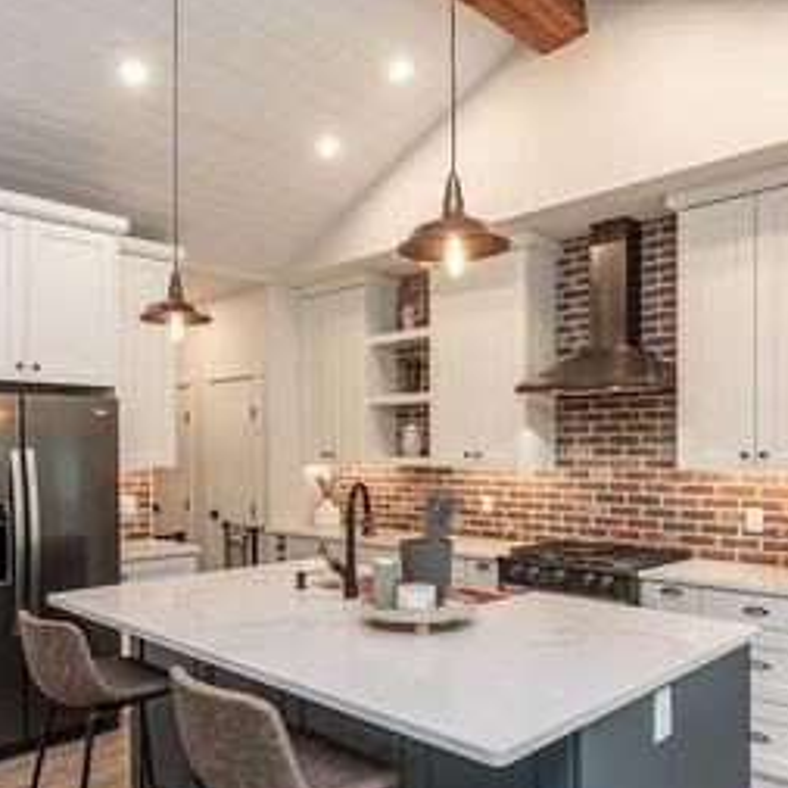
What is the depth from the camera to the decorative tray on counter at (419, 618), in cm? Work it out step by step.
Opposite edges: (361, 619), (475, 612)
Physical size parallel to the image plane ≈ 31.9 cm
Size in the image = √((475 - 361)² + (619 - 612)²) = 114 px
Focal length ≈ 840 px
Depth = focal length · physical size / size in the image = 840 · 31.9 / 114 = 235.1 cm
